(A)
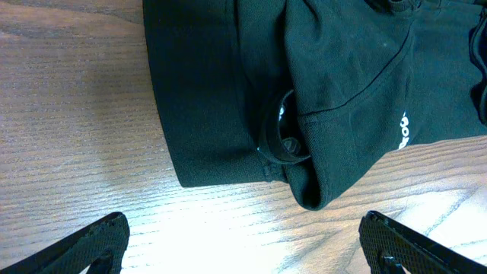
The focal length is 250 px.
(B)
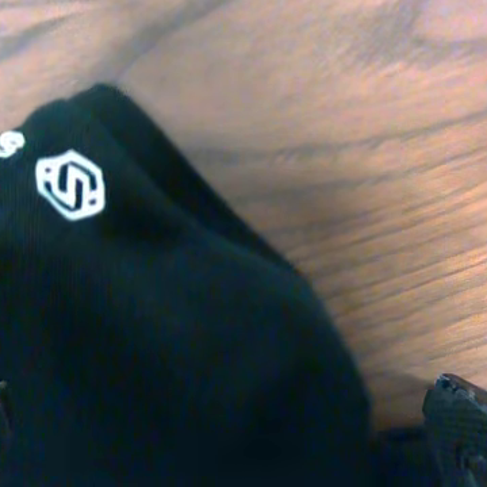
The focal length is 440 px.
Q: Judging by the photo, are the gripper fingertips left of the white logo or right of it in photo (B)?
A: Right
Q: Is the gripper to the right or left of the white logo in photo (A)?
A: Left
